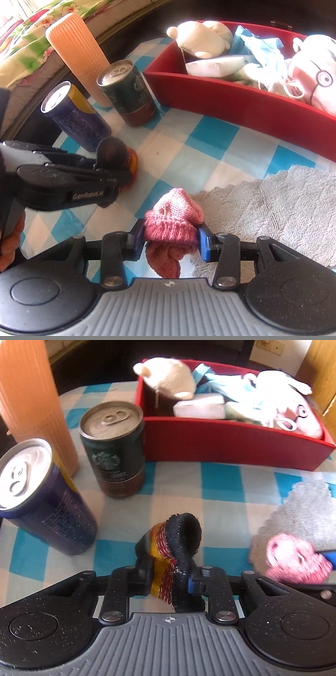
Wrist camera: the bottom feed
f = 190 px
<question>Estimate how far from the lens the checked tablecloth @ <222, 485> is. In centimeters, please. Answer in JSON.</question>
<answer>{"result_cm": 23.2}</answer>
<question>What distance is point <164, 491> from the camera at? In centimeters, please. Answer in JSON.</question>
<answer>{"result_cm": 22.3}</answer>
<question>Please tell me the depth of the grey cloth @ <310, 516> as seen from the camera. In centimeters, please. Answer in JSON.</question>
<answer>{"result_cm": 21.5}</answer>
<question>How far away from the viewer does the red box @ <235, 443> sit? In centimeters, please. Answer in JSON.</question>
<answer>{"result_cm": 21.2}</answer>
